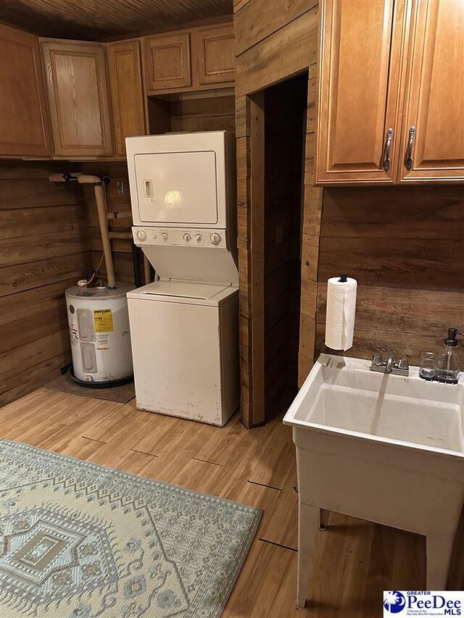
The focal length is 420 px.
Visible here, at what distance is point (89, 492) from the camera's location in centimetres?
211

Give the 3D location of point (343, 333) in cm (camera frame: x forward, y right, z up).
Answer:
(160, 42, -9)

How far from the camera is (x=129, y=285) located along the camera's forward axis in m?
3.35

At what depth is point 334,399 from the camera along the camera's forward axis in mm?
1637

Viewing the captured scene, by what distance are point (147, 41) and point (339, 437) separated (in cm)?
261

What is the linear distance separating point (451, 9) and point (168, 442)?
232cm

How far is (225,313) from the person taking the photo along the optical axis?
2.53 metres

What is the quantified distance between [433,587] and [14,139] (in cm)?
301

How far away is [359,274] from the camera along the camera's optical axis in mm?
1710

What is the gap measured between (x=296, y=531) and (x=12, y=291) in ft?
7.84

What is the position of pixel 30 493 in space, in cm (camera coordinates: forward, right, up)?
(211, -100, -92)

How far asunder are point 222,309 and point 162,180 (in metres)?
0.84

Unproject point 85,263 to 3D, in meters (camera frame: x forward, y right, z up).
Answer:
(3.59, -1.24, 0.39)

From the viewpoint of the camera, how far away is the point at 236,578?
1653mm

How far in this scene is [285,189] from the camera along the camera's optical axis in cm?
273

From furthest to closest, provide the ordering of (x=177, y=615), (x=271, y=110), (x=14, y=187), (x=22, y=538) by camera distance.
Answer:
(x=14, y=187) > (x=271, y=110) > (x=22, y=538) > (x=177, y=615)

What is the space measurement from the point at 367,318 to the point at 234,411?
53.8 inches

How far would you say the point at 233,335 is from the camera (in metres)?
2.64

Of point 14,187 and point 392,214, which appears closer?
point 392,214

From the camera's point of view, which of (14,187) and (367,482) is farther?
(14,187)

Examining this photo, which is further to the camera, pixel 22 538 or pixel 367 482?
pixel 22 538

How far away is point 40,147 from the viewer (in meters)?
2.75

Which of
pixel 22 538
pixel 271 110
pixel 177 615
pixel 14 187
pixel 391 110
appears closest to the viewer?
pixel 391 110
